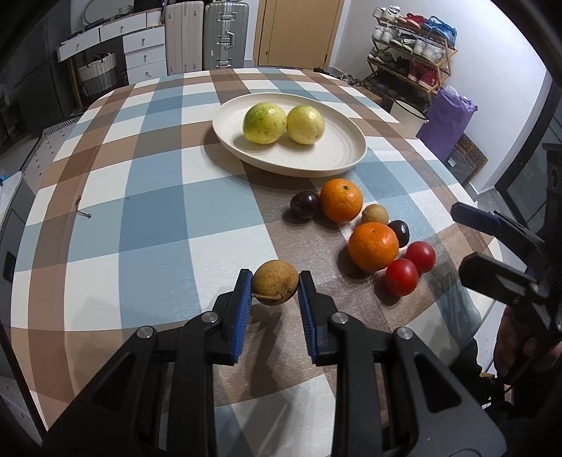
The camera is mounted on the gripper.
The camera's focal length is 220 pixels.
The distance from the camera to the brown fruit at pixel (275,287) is 4.2 inches.
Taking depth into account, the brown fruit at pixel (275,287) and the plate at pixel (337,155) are 8.1 inches apart.
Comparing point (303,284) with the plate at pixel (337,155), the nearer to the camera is point (303,284).
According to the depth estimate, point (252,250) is 6.6 inches from the camera.
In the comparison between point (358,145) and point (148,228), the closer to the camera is point (148,228).
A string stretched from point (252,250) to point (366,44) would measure 93.7 inches.
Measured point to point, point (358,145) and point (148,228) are 10.3 inches apart.
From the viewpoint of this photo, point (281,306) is 5.6 inches away.
